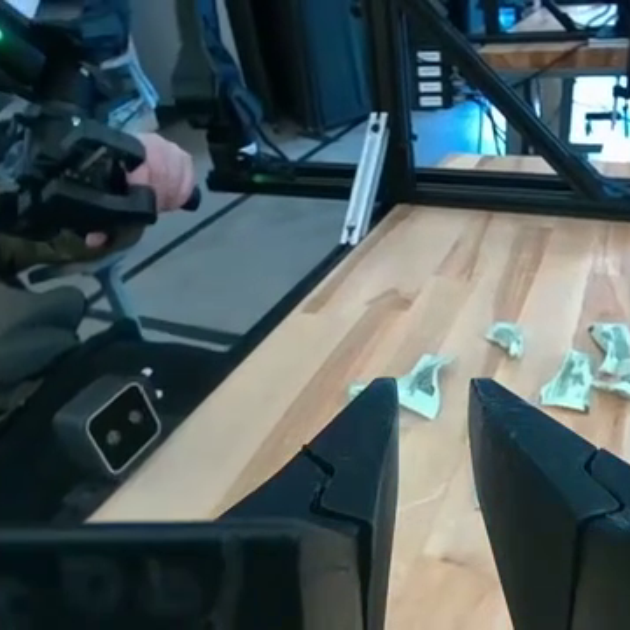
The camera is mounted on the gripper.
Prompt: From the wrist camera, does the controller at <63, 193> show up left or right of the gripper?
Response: left

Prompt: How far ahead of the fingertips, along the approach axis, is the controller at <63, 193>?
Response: ~270 millimetres

